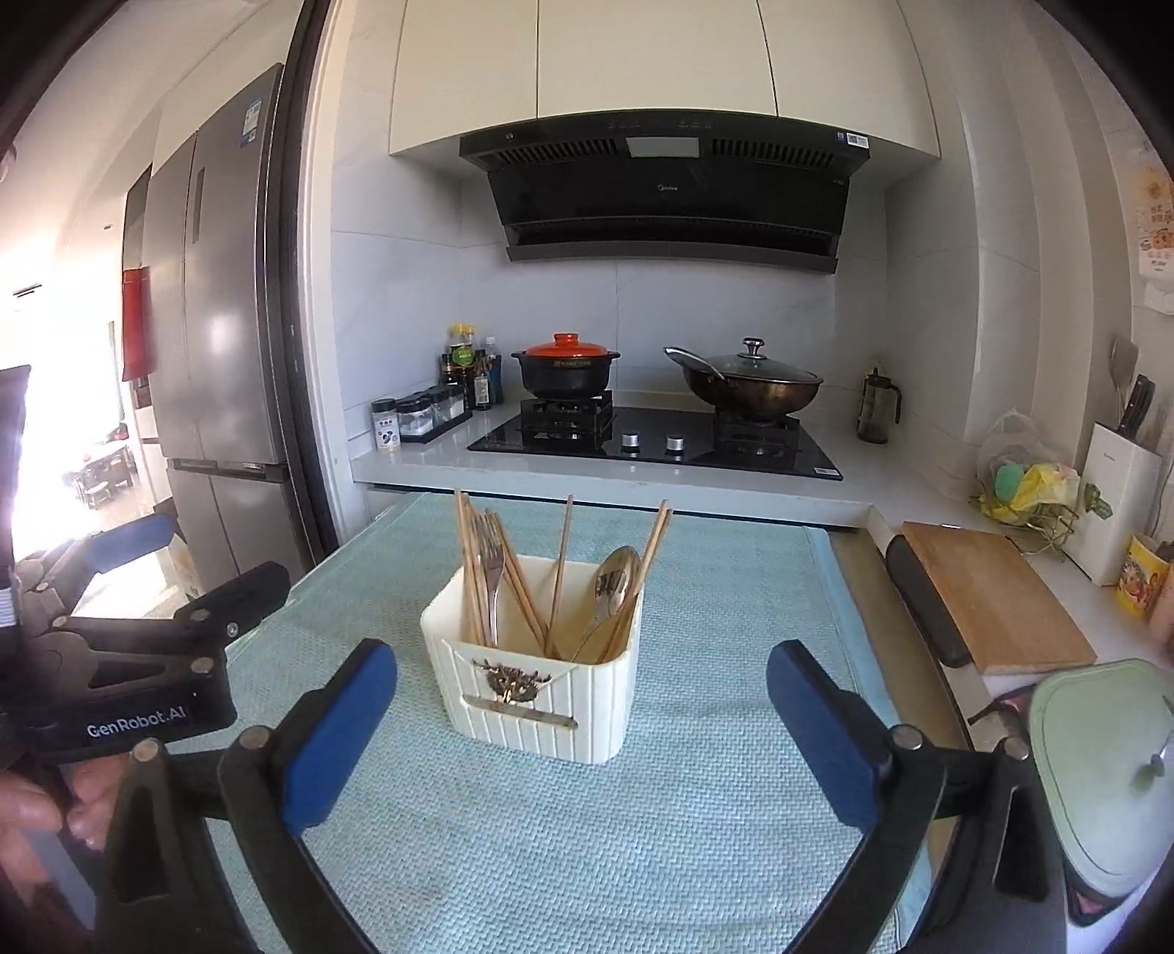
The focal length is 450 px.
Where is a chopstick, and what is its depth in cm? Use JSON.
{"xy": [560, 564], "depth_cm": 40.1}
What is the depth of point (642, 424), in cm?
106.8
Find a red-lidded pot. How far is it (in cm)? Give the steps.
Position in the image: (564, 369)
Edge pixels: (520, 364), (609, 368)
Span in pixels = √((609 - 520)² + (368 - 364)²) = 89 px
Real span ≈ 20.3 cm
Distance = focal length × real span / span in pixels = 450 × 20.3 / 89 = 102.6 cm
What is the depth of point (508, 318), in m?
1.256
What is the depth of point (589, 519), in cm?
74.2
